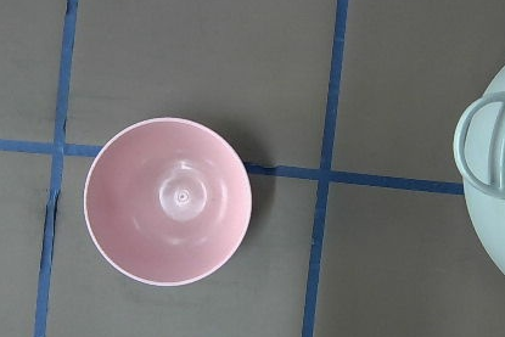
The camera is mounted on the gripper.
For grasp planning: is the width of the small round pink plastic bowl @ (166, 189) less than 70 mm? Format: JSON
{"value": false}
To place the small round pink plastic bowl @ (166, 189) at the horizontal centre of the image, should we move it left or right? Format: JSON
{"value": "right"}
